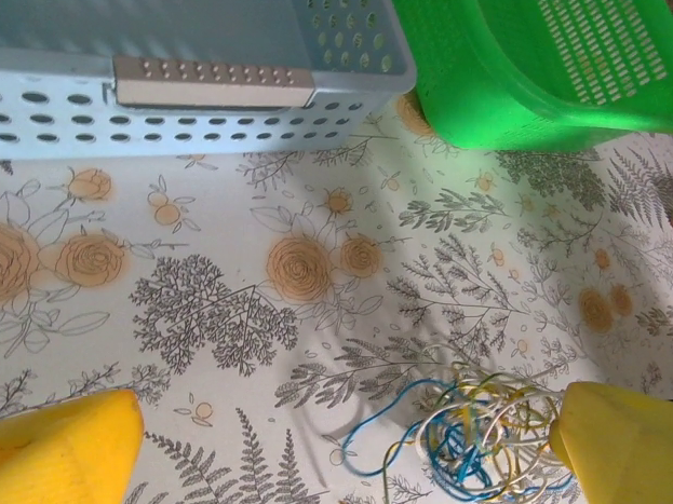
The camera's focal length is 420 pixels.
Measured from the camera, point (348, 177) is 28.3 centimetres away.
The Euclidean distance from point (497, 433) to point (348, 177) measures 17.6 centimetres.
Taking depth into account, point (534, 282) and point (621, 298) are 10.8 centimetres apart.
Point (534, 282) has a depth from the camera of 32.5 centimetres.
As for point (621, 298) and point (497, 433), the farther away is point (621, 298).
